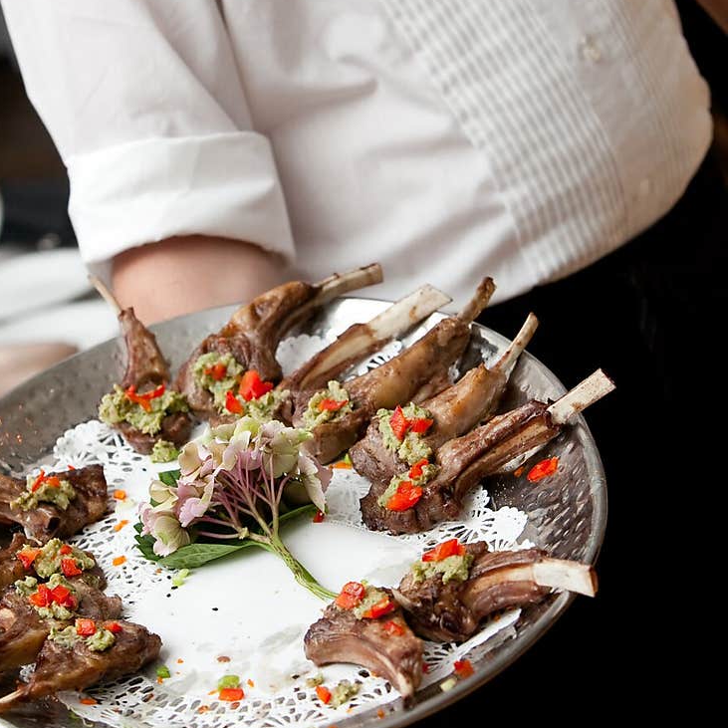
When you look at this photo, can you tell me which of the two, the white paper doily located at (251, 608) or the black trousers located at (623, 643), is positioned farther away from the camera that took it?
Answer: The black trousers.
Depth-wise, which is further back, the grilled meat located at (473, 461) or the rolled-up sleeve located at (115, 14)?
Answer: The rolled-up sleeve.
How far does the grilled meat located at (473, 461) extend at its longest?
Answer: About 5.8 inches.
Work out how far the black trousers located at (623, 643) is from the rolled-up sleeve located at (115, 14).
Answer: About 22.3 inches.
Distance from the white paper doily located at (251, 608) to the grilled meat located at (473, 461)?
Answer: About 5.5 inches.
